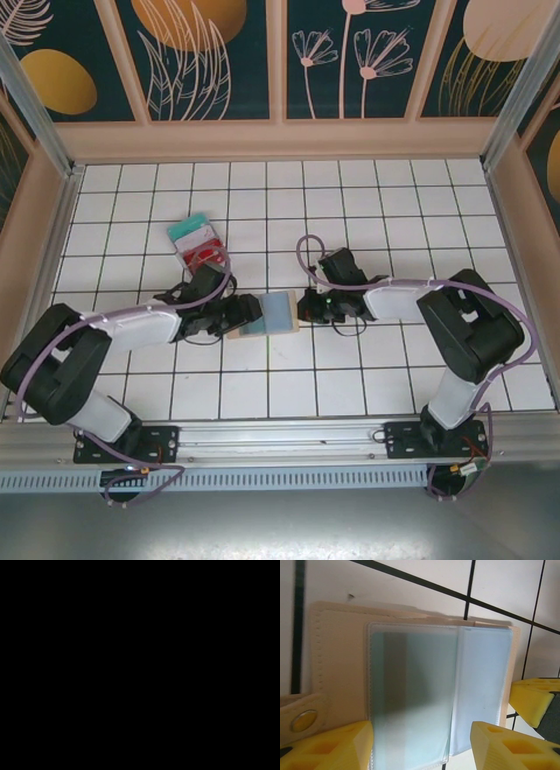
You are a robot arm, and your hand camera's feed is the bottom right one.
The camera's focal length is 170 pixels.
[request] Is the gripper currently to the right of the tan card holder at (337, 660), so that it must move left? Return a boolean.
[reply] True
